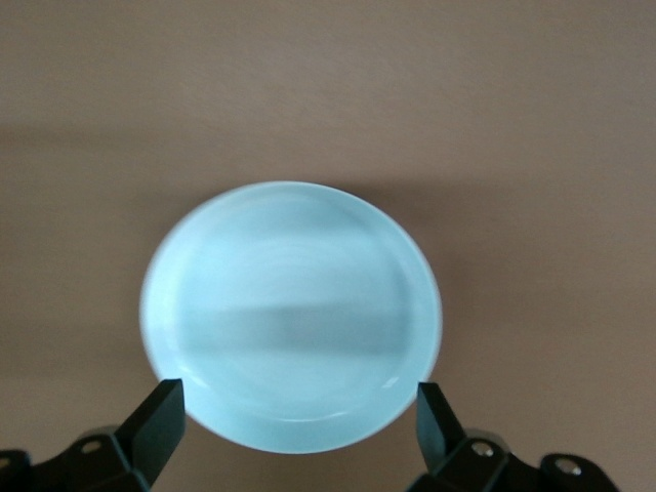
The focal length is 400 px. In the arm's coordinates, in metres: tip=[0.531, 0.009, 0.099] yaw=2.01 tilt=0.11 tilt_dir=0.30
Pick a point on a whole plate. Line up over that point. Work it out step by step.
Whole plate: at (292, 318)
Spot straight below the gripper: (314, 304)
Error right in the picture ≈ -0.016 m
Error up in the picture ≈ -0.010 m
Picture right, in the arm's axes = (cos(yaw), sin(yaw)) = (cos(2.01), sin(2.01)) = (-0.425, 0.905)
Picture up, in the arm's axes = (-sin(yaw), cos(yaw)) = (-0.905, -0.425)
Move = error right * picture right + error up * picture up = -0.016 * (-0.425, 0.905) + (-0.010) * (-0.905, -0.425) = (0.016, -0.010) m
New position = tip + move = (0.531, 0.009) + (0.016, -0.010) = (0.547, -0.001) m
Distance to move = sqrt(0.016^2 + (-0.010)^2) = 0.019 m
Lined up before moving (within 0.02 m)? 0.019 < 0.02, so yes
